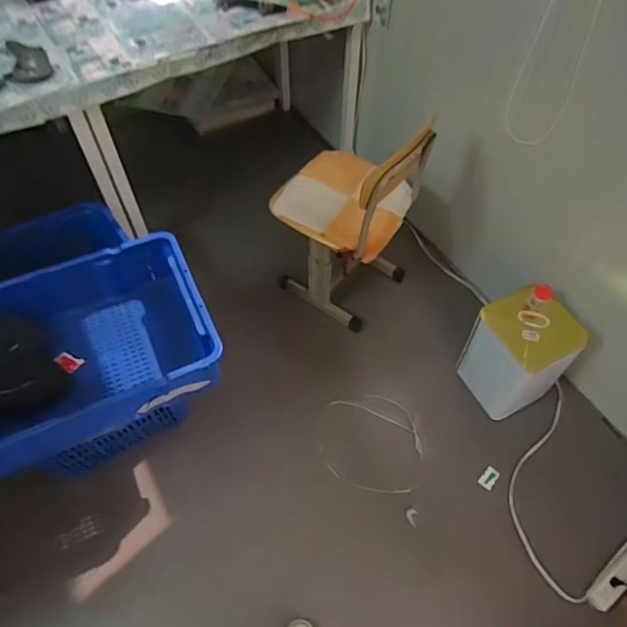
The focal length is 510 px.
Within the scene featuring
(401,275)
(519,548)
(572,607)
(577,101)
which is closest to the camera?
(577,101)

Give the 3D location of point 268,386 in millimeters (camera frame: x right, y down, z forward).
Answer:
(-188, 310, 2179)

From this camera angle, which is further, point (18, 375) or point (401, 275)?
point (401, 275)

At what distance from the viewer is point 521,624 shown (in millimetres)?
1595

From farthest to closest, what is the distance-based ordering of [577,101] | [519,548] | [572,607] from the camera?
[519,548] → [572,607] → [577,101]

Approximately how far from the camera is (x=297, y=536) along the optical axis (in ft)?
6.698

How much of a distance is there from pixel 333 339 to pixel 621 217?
1.124 meters

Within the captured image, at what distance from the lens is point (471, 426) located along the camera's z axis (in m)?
1.814

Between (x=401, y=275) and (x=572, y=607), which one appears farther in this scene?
(x=401, y=275)

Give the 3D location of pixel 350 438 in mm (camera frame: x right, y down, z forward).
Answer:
(151, 499, 2040)

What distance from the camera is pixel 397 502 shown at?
6.372 ft

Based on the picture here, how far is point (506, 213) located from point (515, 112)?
17.40 inches

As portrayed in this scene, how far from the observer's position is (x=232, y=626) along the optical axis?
6.474 feet

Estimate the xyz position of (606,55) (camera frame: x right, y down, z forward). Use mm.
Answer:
(735, -648, 1226)

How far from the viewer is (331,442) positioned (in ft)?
6.754

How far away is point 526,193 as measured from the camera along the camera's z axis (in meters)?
1.685

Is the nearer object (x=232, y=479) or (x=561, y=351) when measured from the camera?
(x=561, y=351)

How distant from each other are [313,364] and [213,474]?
613mm

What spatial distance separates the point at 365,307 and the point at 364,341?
0.461 ft

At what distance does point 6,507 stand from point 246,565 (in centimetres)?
90.7

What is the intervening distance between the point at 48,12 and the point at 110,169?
539 mm

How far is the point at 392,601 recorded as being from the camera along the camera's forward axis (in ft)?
6.150

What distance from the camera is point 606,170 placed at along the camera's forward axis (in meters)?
1.478
